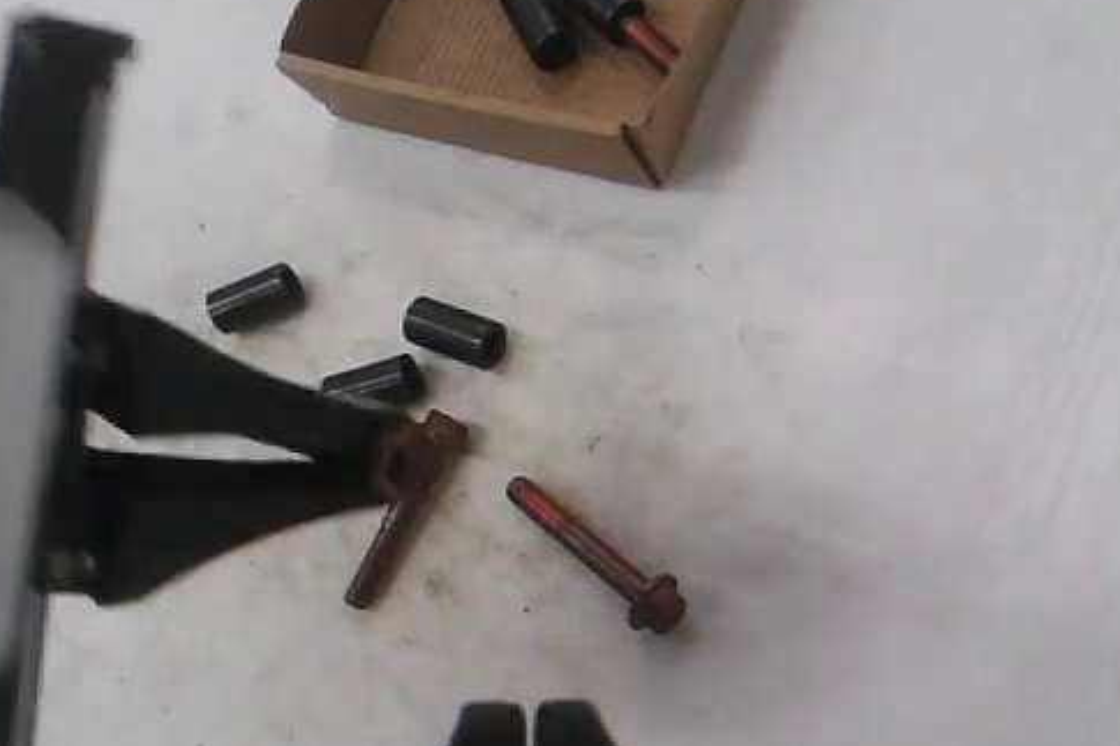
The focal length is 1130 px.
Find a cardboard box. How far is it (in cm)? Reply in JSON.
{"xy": [483, 109], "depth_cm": 38.4}
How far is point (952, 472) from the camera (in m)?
0.334
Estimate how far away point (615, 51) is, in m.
0.416
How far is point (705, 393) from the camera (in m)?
0.369
